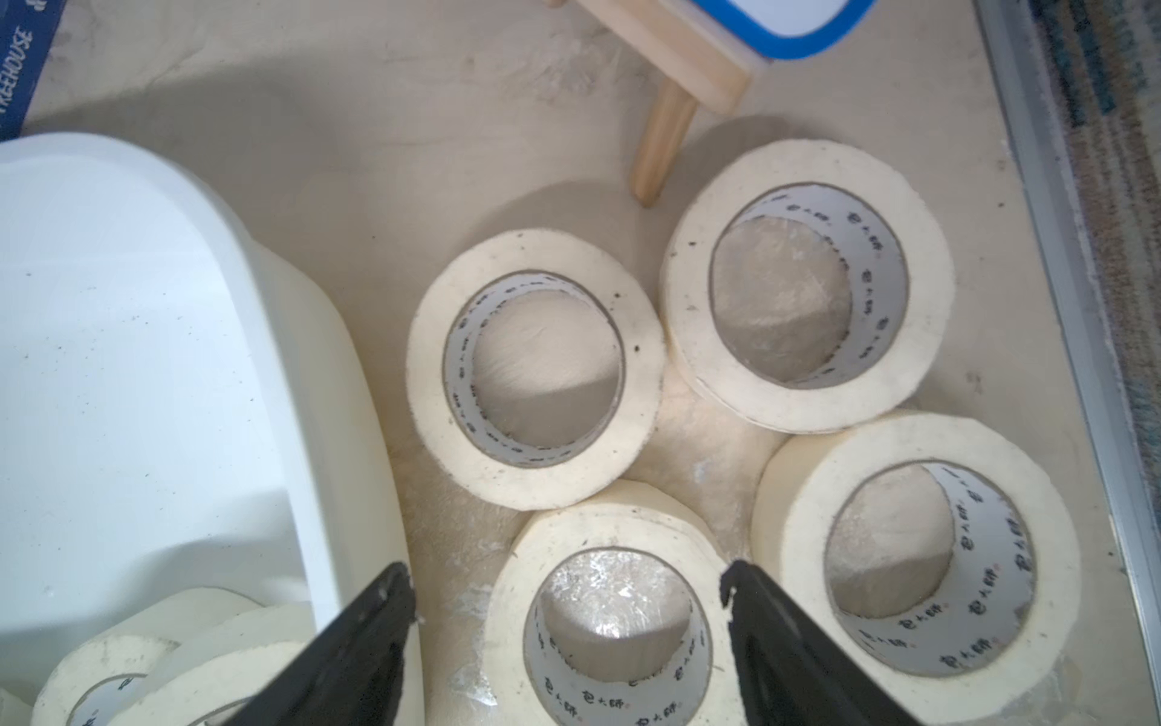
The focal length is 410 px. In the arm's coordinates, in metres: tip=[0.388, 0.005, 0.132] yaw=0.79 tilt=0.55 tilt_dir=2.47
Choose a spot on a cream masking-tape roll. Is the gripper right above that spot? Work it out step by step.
Cream masking-tape roll: pixel (630, 518)
Going straight down, the gripper lands at: (589, 503)
Offset right in the picture ≈ 0.018 m
Offset up in the picture ≈ -0.006 m
Picture right, in the arm's axes = (cos(yaw), sin(yaw)) = (cos(0.79), sin(0.79)) = (0.704, 0.710)
Picture up, in the arm's axes = (-sin(yaw), cos(yaw)) = (-0.710, 0.704)
Move = offset right * picture right + offset up * picture up = 0.018 * (0.704, 0.710) + (-0.006) * (-0.710, 0.704) = (0.017, 0.009) m
Goal = tip + move = (0.388, 0.005) + (0.017, 0.009) = (0.405, 0.014) m
Length of the move = sqrt(0.017^2 + 0.009^2) = 0.019 m
Lined up (within 0.02 m)? 0.019 < 0.02, so yes
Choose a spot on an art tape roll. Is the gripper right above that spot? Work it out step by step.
Art tape roll: pixel (824, 185)
Going straight down, the gripper lands at: (589, 503)
Offset right in the picture ≈ 0.100 m
Offset up in the picture ≈ 0.127 m
Picture right, in the arm's axes = (cos(yaw), sin(yaw)) = (cos(0.79), sin(0.79)) = (0.704, 0.710)
Picture up, in the arm's axes = (-sin(yaw), cos(yaw)) = (-0.710, 0.704)
Move = offset right * picture right + offset up * picture up = 0.100 * (0.704, 0.710) + 0.127 * (-0.710, 0.704) = (-0.020, 0.160) m
Goal = tip + move = (0.388, 0.005) + (-0.020, 0.160) = (0.368, 0.165) m
Length of the move = sqrt((-0.020)^2 + 0.160^2) = 0.161 m
Lined up (within 0.02 m)? 0.161 >= 0.02, so no
